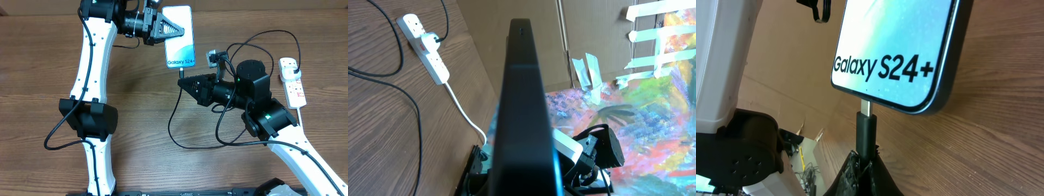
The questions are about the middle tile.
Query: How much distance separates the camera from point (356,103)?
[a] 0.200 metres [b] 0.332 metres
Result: [b] 0.332 metres
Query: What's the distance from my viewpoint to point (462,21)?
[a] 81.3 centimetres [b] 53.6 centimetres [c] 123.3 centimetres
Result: [a] 81.3 centimetres
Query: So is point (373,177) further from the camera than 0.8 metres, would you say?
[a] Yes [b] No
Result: [b] No
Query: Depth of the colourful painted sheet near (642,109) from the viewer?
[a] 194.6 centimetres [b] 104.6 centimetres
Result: [b] 104.6 centimetres
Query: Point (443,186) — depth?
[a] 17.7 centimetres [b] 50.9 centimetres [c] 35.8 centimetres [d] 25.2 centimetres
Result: [b] 50.9 centimetres
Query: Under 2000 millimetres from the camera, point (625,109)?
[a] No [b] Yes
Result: [b] Yes
